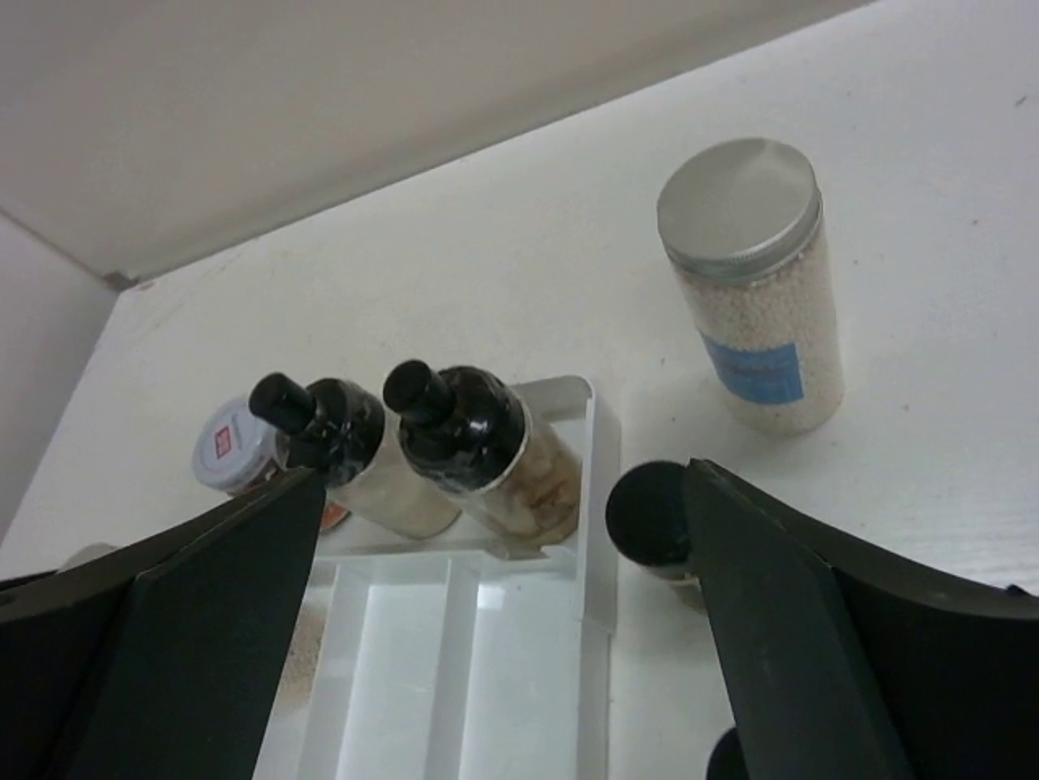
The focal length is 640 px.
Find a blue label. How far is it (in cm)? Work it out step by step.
Position in the image: (755, 374)
Endpoints: (717, 368), (799, 375)
Span in pixels = sqrt((799 - 717)^2 + (375 - 368)^2) = 82 px
Actual span ≈ 3.6 cm
Depth = focal length * actual span / span in pixels = 640 * 3.6 / 82 = 28.1 cm
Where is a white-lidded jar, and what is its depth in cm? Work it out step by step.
Position in the image: (741, 210)
Endpoints: (691, 309), (828, 267)
Span in pixels = sqrt((828 - 691)^2 + (309 - 267)^2) = 143 px
Actual span ≈ 5.3 cm
Depth = focal length * actual span / span in pixels = 640 * 5.3 / 143 = 23.7 cm
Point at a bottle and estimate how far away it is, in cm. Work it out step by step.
Position in the image: (474, 439)
Endpoints: (446, 492), (524, 402)
Span in pixels = sqrt((524 - 446)^2 + (492 - 402)^2) = 119 px
Actual span ≈ 5.5 cm
Depth = focal length * actual span / span in pixels = 640 * 5.5 / 119 = 29.6 cm
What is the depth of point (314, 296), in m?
0.599
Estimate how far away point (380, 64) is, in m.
0.555
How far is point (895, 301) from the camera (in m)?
0.342
